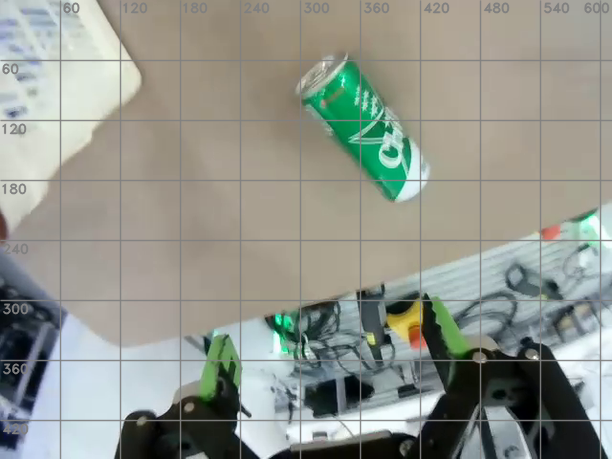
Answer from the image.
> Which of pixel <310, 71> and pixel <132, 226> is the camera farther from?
Checking pixel <310, 71> against pixel <132, 226>, the farther from the camera turns out to be pixel <132, 226>.
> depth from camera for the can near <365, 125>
The distance between the camera and the can near <365, 125> comes out to 25.0 cm.
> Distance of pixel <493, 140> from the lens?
The picture puts pixel <493, 140> at a depth of 30.8 cm.
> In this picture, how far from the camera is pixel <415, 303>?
The z-distance from the camera to pixel <415, 303> is 67.7 cm.
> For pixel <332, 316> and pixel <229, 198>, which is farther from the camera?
As for pixel <332, 316> and pixel <229, 198>, the farther away is pixel <332, 316>.
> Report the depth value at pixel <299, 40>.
Pixel <299, 40> has a depth from the camera of 25.0 cm.
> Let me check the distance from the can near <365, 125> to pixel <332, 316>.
distance from the can near <365, 125> to pixel <332, 316> is roughly 48.2 cm
